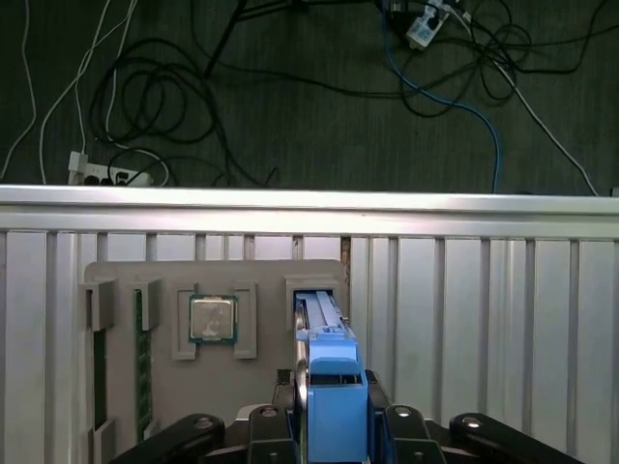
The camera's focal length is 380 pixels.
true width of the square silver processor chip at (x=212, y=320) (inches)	1.4
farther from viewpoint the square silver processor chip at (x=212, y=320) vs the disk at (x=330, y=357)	square silver processor chip
